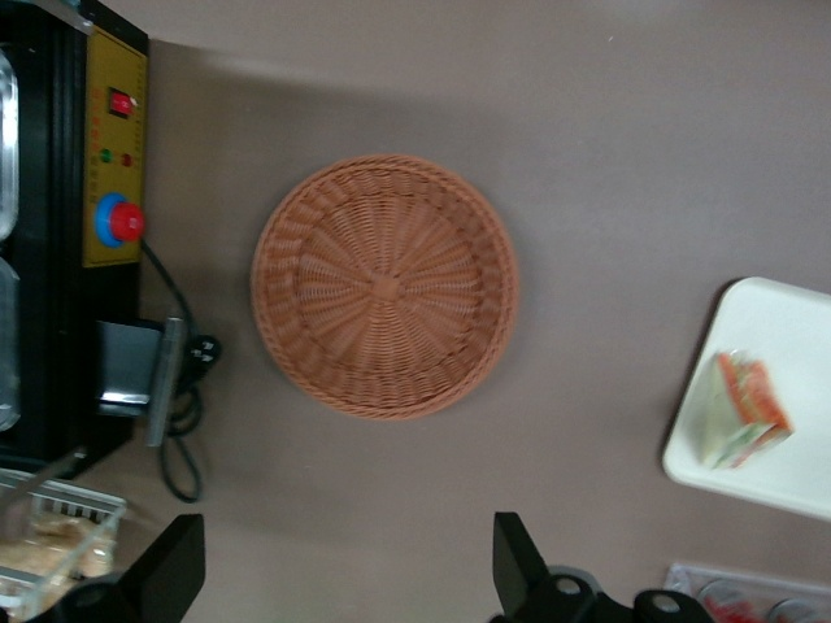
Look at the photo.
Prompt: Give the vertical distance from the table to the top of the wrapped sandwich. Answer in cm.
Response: 10.5 cm.

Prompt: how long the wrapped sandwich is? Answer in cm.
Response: 11.6 cm.

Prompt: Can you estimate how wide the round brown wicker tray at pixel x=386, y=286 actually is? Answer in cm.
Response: 29.0 cm.

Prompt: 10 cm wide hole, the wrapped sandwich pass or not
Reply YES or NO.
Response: YES.

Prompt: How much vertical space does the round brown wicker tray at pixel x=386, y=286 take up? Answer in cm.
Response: 5.4 cm.

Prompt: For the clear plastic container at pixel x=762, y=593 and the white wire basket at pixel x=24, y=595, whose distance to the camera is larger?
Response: The clear plastic container.

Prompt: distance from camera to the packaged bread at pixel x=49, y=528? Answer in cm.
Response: 59.5 cm.

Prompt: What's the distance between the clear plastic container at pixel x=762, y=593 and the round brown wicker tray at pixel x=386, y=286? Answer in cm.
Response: 62.6 cm.

